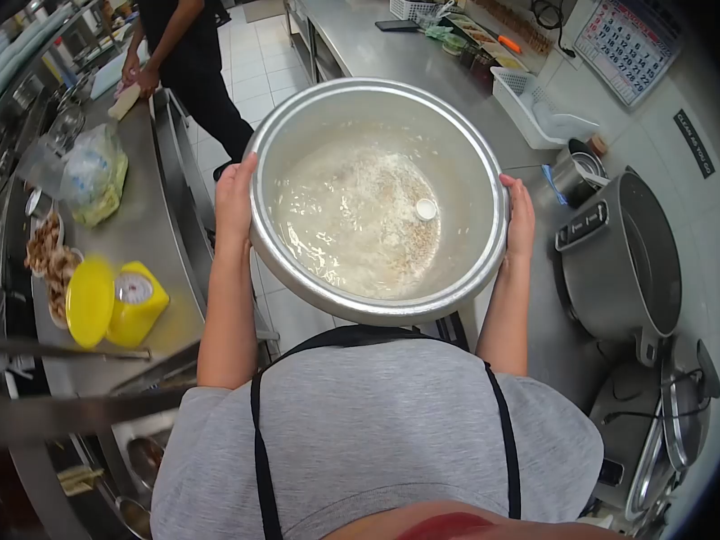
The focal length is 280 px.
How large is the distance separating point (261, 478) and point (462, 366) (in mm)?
185

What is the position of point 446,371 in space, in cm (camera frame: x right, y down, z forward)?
(7.5, 8.6, 21.9)

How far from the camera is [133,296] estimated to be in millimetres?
423

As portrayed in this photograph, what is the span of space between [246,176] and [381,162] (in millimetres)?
307

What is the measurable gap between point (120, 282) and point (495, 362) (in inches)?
28.46

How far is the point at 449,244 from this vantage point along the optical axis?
486 millimetres

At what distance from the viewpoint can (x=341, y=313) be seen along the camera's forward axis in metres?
0.298

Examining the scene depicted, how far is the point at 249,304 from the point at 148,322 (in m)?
0.354

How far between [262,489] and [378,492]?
2.95 inches

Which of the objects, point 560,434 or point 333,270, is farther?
point 333,270

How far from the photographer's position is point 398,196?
50.2 cm

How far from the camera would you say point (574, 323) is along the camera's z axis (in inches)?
20.39

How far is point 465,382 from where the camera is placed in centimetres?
20.7

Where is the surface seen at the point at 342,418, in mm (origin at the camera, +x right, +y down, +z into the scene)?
(-12, 112, 187)

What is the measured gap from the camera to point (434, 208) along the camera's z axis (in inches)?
19.88

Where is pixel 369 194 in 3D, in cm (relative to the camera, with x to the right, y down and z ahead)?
(1.8, -13.6, 49.0)

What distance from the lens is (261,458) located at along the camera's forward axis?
14.9 cm

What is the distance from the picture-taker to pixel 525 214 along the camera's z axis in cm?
32.2

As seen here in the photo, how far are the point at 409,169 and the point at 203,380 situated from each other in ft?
1.678
